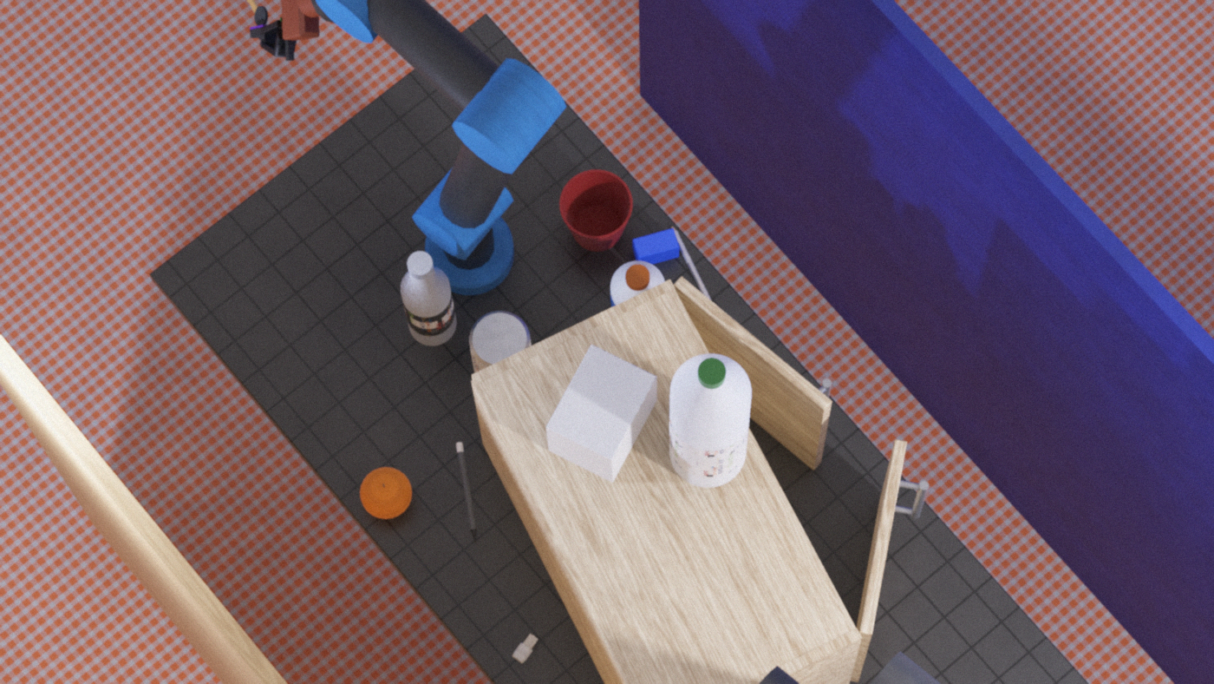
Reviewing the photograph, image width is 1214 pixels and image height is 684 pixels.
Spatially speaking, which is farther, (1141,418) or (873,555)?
(1141,418)

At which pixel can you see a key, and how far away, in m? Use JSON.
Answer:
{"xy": [259, 13], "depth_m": 3.839}

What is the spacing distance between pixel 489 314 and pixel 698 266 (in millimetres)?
295

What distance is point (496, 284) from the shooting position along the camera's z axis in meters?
4.11

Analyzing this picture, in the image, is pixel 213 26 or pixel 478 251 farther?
pixel 213 26

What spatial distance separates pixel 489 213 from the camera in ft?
12.77

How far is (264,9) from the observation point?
150.87 inches

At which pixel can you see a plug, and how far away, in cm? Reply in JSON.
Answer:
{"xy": [525, 648], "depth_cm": 397.2}

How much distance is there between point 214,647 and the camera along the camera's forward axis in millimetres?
4033

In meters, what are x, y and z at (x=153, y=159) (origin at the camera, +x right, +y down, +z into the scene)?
(-0.684, -0.275, 4.962)

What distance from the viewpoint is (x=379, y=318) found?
411.3cm

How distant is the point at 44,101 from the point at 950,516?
1502 millimetres

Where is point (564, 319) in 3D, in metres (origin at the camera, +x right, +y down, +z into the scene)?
(-0.052, -0.028, 4.109)

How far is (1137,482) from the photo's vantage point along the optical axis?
4.21 meters

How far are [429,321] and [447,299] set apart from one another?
0.142ft

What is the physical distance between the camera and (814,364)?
4850 mm

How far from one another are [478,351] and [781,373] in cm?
40.1

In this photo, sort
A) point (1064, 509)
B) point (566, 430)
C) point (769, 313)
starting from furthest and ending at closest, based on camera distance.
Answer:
point (769, 313)
point (1064, 509)
point (566, 430)

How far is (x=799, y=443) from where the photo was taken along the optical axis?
399.0cm
